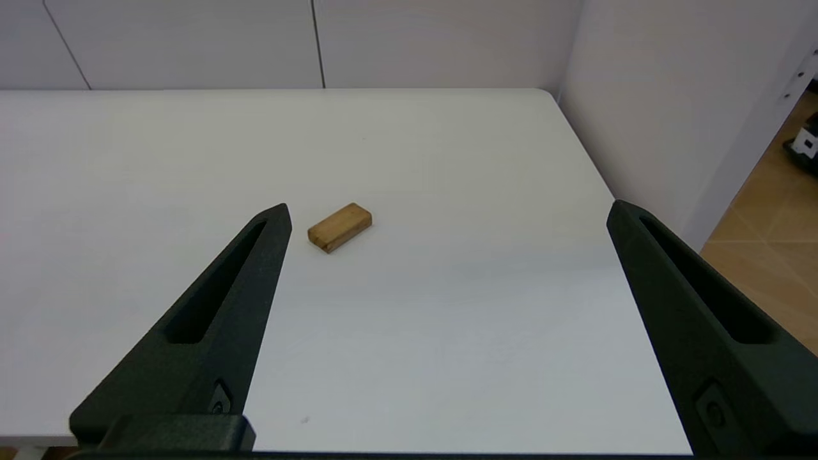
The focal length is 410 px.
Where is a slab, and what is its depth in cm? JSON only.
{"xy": [339, 227], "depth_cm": 39.3}
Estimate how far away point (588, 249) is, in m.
0.389
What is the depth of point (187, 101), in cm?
65.3
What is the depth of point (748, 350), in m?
0.071
